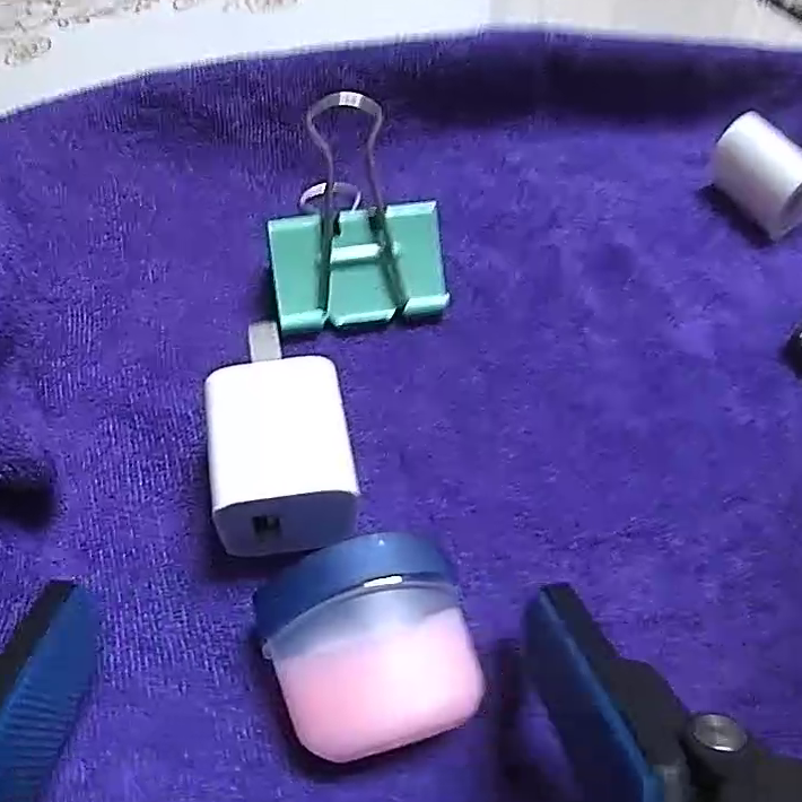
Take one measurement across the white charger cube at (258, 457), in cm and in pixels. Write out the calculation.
True span ≈ 2.5 cm
Endpoints: (209, 464), (351, 446)
Span in the image = √((351 − 209)² + (464 − 446)²) = 143 px
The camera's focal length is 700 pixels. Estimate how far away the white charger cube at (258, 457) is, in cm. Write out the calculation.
Depth = focal length × true span ÷ span in the image = 700 × 2.5 ÷ 143 = 12.2 cm
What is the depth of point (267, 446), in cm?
12.1
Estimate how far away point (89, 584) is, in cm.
13.4
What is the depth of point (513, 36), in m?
0.191
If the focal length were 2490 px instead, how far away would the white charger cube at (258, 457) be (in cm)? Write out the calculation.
Depth = focal length × true span ÷ span in the image = 2490 × 2.5 ÷ 143 = 43.5 cm
